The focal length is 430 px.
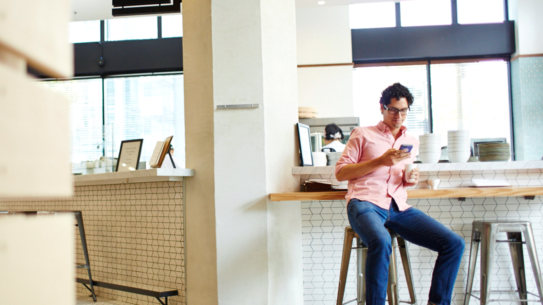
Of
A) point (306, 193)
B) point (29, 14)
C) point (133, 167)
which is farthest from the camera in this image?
point (133, 167)

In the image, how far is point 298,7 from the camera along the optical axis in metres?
6.47

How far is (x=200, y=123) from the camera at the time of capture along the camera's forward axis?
113 inches

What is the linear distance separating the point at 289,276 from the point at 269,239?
0.32 meters

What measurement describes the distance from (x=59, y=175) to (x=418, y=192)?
92.8 inches

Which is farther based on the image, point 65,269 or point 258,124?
point 258,124

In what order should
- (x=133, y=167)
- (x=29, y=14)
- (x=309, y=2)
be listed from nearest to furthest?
1. (x=29, y=14)
2. (x=133, y=167)
3. (x=309, y=2)

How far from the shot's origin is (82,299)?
3.54 metres

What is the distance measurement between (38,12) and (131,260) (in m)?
3.20

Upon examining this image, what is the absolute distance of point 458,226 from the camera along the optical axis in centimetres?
293

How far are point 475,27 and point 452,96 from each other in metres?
1.05

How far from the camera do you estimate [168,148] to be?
3225mm

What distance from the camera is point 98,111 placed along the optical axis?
715 cm

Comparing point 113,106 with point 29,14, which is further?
point 113,106

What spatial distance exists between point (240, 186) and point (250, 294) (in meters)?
0.68

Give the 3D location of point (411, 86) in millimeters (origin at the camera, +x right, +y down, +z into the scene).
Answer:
(2155, -1016, 6578)

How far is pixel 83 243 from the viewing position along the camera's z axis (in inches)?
134

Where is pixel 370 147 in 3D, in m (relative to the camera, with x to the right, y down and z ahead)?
(0.57, -0.03, 2.45)

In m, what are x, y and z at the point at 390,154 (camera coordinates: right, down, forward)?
(0.61, 0.01, 2.19)

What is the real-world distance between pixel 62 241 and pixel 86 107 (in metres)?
7.32

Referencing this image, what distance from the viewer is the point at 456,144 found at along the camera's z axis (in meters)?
2.85

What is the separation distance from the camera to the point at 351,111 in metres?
6.41

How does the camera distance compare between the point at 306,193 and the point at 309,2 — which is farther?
the point at 309,2
